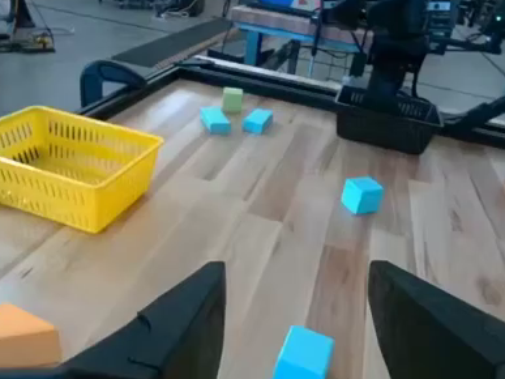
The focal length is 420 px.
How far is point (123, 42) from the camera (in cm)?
483.5
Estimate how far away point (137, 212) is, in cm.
41.1
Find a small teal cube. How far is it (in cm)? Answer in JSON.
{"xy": [304, 360], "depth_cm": 25.3}
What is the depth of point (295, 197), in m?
0.48
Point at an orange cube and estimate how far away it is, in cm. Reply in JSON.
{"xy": [11, 340], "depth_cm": 24.1}
